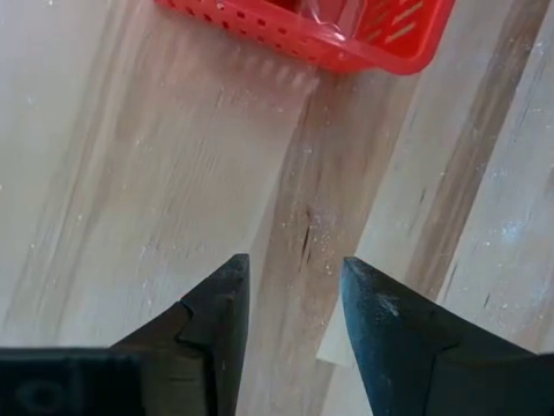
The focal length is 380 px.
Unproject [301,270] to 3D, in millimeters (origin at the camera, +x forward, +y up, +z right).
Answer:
(165, -28, 11)

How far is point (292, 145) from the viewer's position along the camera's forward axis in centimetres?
16.1

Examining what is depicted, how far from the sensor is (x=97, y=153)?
6.02 inches

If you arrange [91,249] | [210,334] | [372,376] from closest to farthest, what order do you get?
[210,334]
[372,376]
[91,249]

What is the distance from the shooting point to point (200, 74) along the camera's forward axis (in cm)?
15.6

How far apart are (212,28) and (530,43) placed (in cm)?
14.1

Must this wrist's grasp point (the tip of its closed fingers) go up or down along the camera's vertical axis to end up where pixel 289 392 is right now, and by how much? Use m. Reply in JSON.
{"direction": "down", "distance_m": 0.063}

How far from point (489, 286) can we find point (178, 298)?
142mm

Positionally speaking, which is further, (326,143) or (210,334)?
(326,143)

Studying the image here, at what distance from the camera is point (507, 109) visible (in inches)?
6.70

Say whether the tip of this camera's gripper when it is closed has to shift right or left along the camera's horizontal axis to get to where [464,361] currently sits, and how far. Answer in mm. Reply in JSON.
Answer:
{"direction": "right", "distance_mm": 20}

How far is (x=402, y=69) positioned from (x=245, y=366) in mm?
133

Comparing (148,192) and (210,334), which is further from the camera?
(148,192)

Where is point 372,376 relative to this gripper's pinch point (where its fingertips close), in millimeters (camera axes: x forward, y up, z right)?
(-25, -18, 14)

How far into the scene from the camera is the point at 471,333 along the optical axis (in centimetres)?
6.5

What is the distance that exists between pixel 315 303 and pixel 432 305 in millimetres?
94

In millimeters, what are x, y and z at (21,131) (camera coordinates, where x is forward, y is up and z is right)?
(149, 31, -105)

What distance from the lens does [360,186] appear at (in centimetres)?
16.5

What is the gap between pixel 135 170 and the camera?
6.10 inches

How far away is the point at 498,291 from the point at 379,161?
0.08 meters

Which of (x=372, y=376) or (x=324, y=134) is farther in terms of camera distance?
(x=324, y=134)

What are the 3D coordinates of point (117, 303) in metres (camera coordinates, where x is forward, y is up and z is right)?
(0.157, -0.041, -0.068)

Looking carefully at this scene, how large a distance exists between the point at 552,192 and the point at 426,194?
0.06 meters

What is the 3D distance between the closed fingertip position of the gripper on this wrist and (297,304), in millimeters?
60

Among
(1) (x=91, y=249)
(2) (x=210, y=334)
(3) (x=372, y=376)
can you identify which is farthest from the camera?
(1) (x=91, y=249)

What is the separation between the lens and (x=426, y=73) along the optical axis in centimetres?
16.5

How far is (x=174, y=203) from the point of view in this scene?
15.7 centimetres
